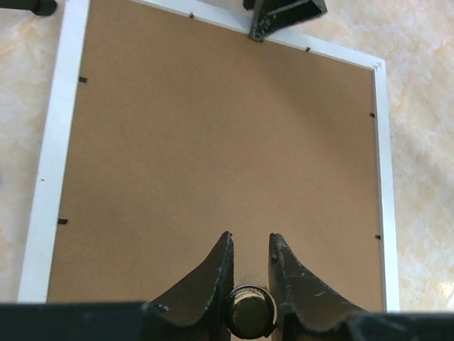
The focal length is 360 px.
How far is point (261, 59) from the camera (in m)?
0.38
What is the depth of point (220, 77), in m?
0.36
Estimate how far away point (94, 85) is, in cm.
31.2
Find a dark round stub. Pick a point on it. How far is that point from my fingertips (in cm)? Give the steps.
Where the fingertips would meet: at (253, 243), depth ~ 14.9 cm
Dark round stub: at (251, 303), depth ~ 10.0 cm
Forward = object depth - fingertip depth = 10.0 - 14.9 = -4.9 cm
Right of the fingertips ~ -0.1 cm
Down from the fingertips ~ 1.1 cm
Total distance = sqrt(forward**2 + right**2 + down**2) = sqrt((-4.9)**2 + (-0.1)**2 + 1.1**2) = 5.0 cm
